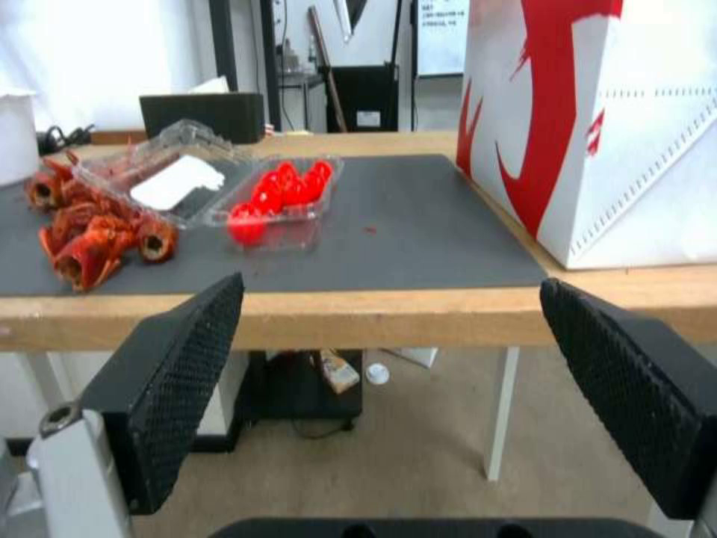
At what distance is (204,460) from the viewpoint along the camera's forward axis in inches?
44.58

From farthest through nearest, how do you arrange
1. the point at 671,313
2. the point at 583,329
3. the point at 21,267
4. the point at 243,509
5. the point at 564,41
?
the point at 243,509 → the point at 21,267 → the point at 564,41 → the point at 671,313 → the point at 583,329

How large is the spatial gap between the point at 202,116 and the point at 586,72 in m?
0.70

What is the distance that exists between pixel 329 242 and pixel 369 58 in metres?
2.56

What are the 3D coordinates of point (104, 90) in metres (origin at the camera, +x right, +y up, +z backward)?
(-0.564, 0.299, -0.799)

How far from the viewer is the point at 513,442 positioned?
1.19 metres

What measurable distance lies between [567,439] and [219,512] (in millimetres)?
1094

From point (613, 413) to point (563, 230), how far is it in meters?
0.21

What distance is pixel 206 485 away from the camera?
3.510ft

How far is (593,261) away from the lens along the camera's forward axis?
269mm

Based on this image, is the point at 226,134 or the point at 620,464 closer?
the point at 226,134

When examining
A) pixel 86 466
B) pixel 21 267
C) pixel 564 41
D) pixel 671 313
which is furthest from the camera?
pixel 21 267

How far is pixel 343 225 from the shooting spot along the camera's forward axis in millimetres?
367

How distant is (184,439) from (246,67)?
3.948ft

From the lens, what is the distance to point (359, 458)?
114.7 cm

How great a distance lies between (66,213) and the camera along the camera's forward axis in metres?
0.30

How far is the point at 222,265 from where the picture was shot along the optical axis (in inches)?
11.77

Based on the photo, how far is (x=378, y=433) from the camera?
1.22 meters

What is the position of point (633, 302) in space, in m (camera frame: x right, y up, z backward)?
(0.179, -0.015, -0.236)

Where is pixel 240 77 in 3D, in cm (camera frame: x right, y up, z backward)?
(-35.2, 42.7, -106.6)

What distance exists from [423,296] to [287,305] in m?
0.09

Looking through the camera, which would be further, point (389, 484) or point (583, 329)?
point (389, 484)

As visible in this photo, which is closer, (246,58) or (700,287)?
(700,287)
